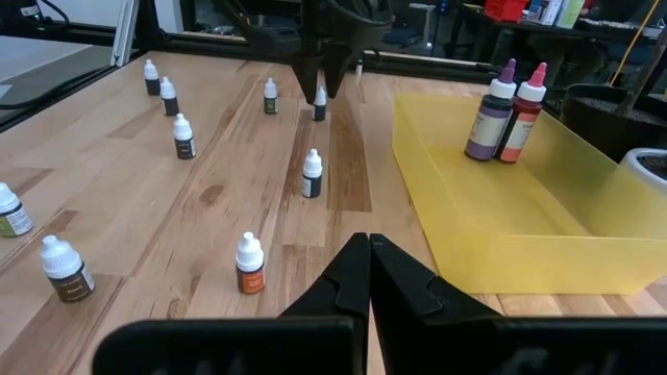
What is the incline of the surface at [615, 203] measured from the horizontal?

88°.

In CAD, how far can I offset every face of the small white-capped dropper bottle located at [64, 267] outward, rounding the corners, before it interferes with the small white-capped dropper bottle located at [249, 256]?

3.7 inches.

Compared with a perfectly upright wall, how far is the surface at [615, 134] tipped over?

2°.

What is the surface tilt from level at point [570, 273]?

89°.

